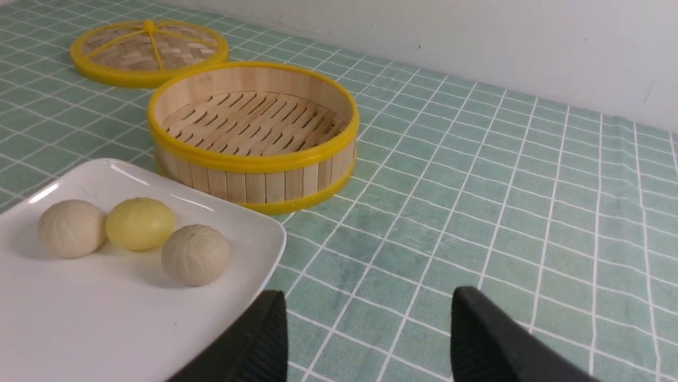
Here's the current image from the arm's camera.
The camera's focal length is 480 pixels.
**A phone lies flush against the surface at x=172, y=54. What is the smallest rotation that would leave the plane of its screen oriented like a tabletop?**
About 14°.

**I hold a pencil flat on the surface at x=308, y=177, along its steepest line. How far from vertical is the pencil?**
About 2°.

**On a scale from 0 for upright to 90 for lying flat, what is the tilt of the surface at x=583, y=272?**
About 90°.

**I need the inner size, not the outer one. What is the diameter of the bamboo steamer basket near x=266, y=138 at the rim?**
About 211 mm.

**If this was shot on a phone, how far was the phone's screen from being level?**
About 53°.

